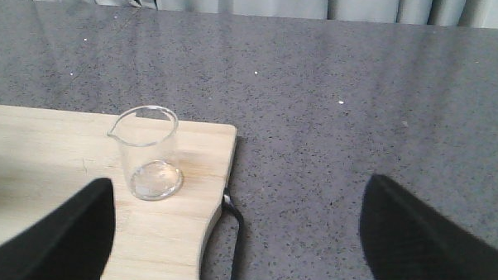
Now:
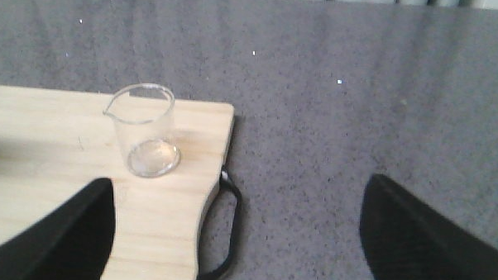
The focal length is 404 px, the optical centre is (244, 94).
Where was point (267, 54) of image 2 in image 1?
[269, 73]
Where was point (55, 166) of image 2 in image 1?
[59, 189]
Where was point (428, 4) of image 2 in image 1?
[428, 24]
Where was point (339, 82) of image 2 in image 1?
[340, 102]
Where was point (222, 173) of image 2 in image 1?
[224, 196]
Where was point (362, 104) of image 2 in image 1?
[364, 125]
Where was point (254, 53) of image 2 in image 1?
[256, 72]
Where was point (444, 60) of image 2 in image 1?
[445, 81]
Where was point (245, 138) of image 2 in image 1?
[247, 160]
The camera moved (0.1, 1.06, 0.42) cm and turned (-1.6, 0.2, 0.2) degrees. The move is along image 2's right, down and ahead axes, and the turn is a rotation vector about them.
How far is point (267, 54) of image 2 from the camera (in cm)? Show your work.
Match in image 1: (269, 73)
Lens distortion: small
Corrected for the turn = (269, 73) rotated by (1.6, -0.2, -0.2) degrees = (268, 62)
Parallax in y = 62 − 54 = 8 px, too small to triangulate
Depth ≈ 51.8 cm
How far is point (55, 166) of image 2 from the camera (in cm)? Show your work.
Match in image 1: (59, 189)
Lens distortion: small
Corrected for the turn = (59, 189) rotated by (1.6, -0.2, -0.2) degrees = (59, 178)
Parallax in y = 178 − 166 = 12 px
Pixels from centre = 178 − 94 = 84 px
Depth = (focal length × move down − pixels from centre × move ahead) / parallax = (404 × 1.06 − 84 × 0.42) / 12 = (428.24 − 35.28) / 12 = 392.96 / 12 = 32.7 cm
